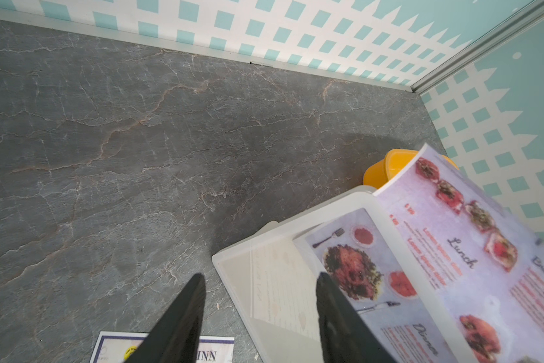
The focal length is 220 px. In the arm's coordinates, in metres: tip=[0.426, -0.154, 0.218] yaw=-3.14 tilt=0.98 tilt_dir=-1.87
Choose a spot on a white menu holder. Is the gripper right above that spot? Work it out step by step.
White menu holder: at (261, 300)
Going straight down, the gripper lands at: (188, 278)
Offset right in the picture ≈ 0.069 m
Offset up in the picture ≈ -0.019 m
Picture right, in the arm's axes = (cos(yaw), sin(yaw)) = (cos(-3.14), sin(-3.14)) = (-1.000, -0.002)
Picture up, in the arm's axes = (-sin(yaw), cos(yaw)) = (0.002, -1.000)
Move = offset right * picture right + offset up * picture up = 0.069 * (-1.000, -0.002) + (-0.019) * (0.002, -1.000) = (-0.069, 0.019) m
Goal = tip + move = (0.426, -0.154) + (-0.069, 0.019) = (0.357, -0.135) m
Distance to move = sqrt((-0.069)^2 + 0.019^2) = 0.072 m
Lined up (within 0.02 m)? 0.072 >= 0.02, so no
